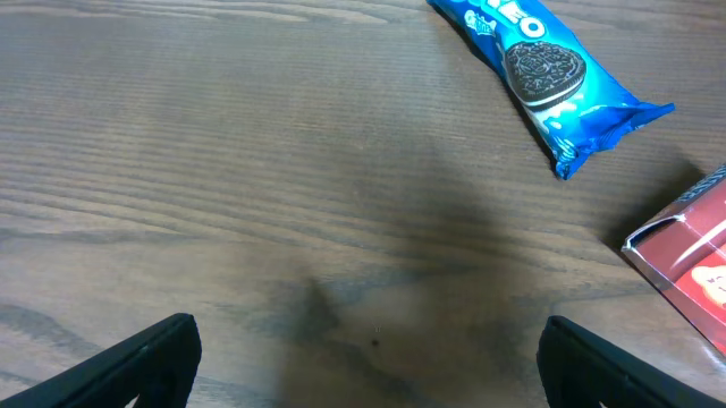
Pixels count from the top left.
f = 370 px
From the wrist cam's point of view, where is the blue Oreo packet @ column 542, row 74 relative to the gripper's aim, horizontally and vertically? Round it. Move 0.09 meters to the right and 0.05 meters up.
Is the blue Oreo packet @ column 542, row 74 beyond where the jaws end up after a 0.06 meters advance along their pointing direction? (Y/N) Y
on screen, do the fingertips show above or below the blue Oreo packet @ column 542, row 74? In the image, the fingertips are below the blue Oreo packet @ column 542, row 74.
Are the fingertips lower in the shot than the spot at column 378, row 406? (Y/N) N.
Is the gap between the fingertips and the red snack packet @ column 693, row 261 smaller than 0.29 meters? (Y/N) Y
